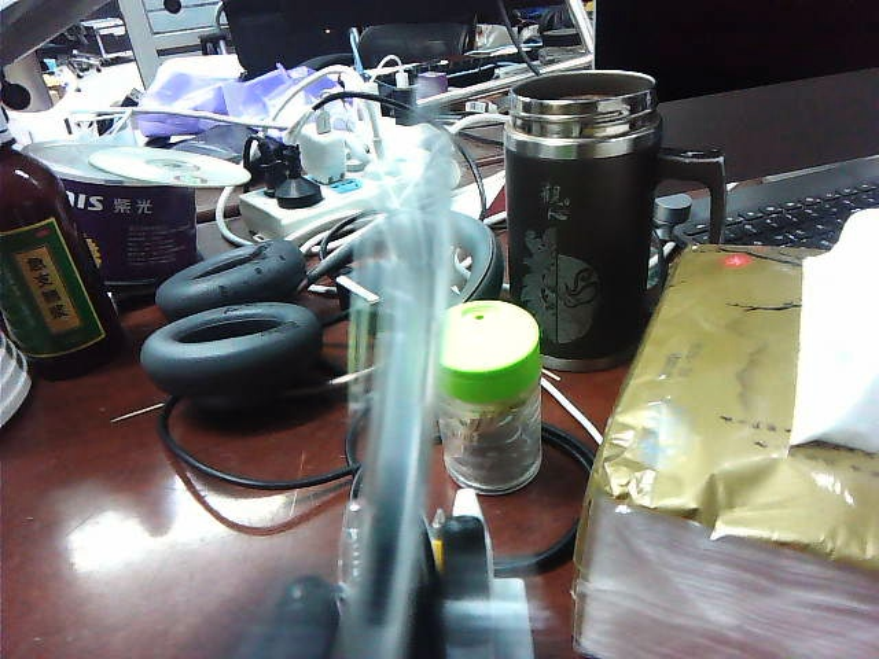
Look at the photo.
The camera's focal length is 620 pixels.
With y growing downward, would a filter keeping objects whose y is greater than the y of the green-lidded jar keep the steel-and-black travel mug?
no

If you had to nudge the steel-and-black travel mug into the gripper's reach, which direction, left or right, in the camera frame would you nudge it?
left

With respect to the steel-and-black travel mug, does a rightward slide of the gripper in the camera image move it away from it or toward it?
toward it

To drag a selection box from the center of the green-lidded jar to the center of the steel-and-black travel mug in top-origin pixel coordinates, would the y displacement be positive or negative?
negative

